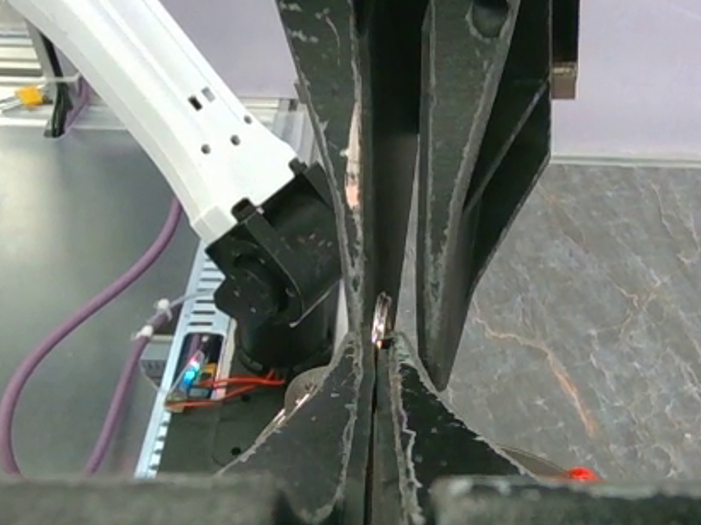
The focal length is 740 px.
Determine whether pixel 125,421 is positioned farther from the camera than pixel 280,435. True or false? true
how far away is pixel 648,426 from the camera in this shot roughly 490 millimetres
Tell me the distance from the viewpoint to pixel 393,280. roughly 165 millimetres
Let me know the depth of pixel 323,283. roughly 430 millimetres
